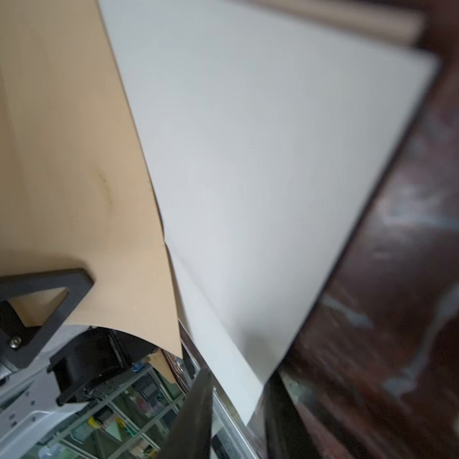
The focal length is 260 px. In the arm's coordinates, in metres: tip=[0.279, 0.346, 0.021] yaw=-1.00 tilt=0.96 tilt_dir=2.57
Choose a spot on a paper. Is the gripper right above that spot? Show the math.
Paper: at (15, 150)
Going straight down, the gripper lands at: (258, 359)
Gap right in the image ≈ -0.164 m
Gap up in the image ≈ 0.026 m
Image right, in the arm's axes = (cos(yaw), sin(yaw)) = (cos(-1.00), sin(-1.00)) = (0.540, -0.841)
Image up, in the arm's axes = (-sin(yaw), cos(yaw)) = (0.841, 0.540)
Move = gap right × image right + gap up × image up = -0.164 × (0.540, -0.841) + 0.026 × (0.841, 0.540) = (-0.067, 0.152) m
New position = tip + move = (0.279, 0.346) + (-0.067, 0.152) = (0.212, 0.498) m
Distance to move = √((-0.067)² + 0.152²) = 0.166 m
Lined up (within 0.02 m)? 0.166 ≥ 0.02, so no
